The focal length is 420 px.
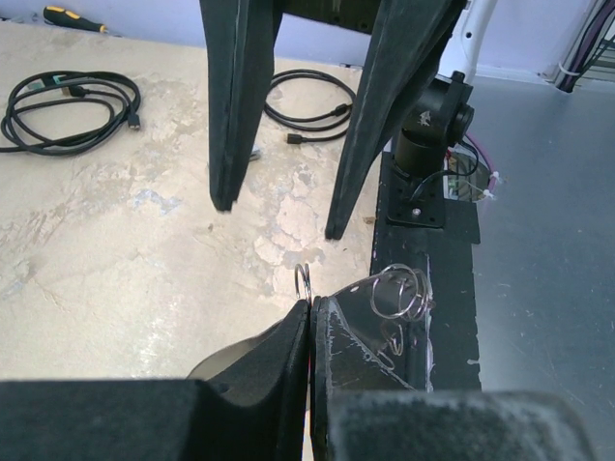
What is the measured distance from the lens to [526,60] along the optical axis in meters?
0.685

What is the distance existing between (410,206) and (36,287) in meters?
0.415

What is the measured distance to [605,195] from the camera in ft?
1.719

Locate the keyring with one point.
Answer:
(304, 281)

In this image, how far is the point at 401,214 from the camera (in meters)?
0.493

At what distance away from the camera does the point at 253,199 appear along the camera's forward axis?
51.8 cm

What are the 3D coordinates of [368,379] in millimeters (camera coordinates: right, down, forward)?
(12, 29, 80)

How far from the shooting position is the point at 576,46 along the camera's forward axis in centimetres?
63.3

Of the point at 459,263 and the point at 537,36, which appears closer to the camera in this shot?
the point at 459,263

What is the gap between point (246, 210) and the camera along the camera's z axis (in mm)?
508

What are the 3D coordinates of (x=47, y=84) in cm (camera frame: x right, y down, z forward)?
(-38.4, -21.7, 64.6)

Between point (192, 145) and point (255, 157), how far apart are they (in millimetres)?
89

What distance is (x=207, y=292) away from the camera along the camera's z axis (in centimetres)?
43.8

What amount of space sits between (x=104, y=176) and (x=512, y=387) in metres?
0.522

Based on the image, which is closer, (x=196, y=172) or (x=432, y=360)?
(x=432, y=360)

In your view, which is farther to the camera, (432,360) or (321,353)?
(432,360)

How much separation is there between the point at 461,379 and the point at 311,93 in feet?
1.558

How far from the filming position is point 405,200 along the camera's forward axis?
0.504m
